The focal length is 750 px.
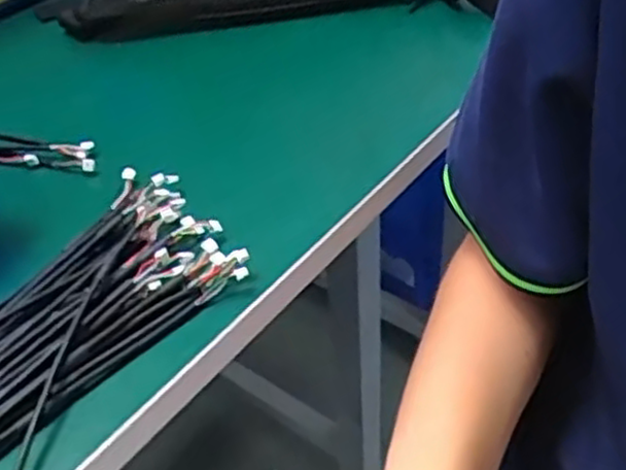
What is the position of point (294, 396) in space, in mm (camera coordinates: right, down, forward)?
(-24, 216, 1018)

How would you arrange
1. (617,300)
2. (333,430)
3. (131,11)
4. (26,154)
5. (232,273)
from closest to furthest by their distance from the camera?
1. (617,300)
2. (232,273)
3. (26,154)
4. (131,11)
5. (333,430)

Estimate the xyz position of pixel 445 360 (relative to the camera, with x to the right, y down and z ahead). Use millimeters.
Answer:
(61, 58, 348)

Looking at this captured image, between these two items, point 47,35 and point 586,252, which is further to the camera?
point 47,35

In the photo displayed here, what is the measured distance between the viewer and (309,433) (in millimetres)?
1046

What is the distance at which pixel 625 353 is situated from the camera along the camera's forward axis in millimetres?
321

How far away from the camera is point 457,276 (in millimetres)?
388

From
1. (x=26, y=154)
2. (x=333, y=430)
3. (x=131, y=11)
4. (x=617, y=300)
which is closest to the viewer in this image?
(x=617, y=300)

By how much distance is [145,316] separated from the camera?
345mm

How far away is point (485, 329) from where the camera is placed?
0.355 meters

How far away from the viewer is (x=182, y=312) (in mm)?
352

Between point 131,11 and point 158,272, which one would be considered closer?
point 158,272

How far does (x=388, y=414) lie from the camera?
1041mm

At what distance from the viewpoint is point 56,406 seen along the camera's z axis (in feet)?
1.041

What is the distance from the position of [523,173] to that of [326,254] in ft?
0.397

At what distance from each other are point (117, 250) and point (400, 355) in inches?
28.40

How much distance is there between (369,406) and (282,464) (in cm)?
22.9

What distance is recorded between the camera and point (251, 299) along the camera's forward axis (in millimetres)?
358

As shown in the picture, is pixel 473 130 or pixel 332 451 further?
pixel 332 451

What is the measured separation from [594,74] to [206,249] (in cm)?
19.7

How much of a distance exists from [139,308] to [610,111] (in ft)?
0.712

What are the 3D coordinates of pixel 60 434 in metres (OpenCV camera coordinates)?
(-0.101, 0.080, 0.308)

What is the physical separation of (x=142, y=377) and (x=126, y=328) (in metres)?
0.025
